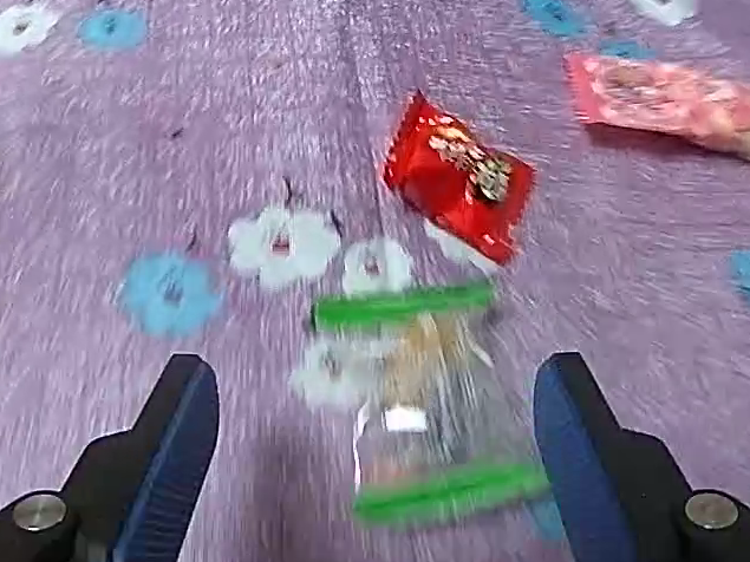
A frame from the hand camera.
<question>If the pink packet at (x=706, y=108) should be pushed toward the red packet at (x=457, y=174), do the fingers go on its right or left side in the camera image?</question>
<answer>right</answer>
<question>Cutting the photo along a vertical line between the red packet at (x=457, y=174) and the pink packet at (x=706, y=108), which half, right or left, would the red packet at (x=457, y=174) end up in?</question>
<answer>left</answer>
